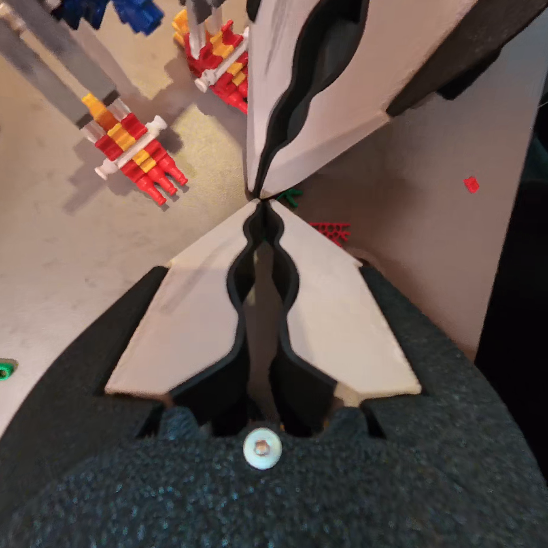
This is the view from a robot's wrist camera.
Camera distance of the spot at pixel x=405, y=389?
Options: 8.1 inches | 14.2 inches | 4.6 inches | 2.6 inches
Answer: 2.6 inches
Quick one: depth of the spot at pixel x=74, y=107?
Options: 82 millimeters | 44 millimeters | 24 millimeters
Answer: 82 millimeters
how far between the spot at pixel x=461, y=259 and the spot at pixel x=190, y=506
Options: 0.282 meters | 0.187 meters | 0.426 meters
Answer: 0.187 meters
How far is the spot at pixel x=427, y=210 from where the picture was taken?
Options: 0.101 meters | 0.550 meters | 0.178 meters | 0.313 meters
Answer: 0.178 meters
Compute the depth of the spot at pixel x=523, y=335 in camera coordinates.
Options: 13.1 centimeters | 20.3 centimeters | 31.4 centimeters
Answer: 20.3 centimeters
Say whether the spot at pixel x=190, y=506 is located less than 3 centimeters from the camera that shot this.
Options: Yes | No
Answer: No
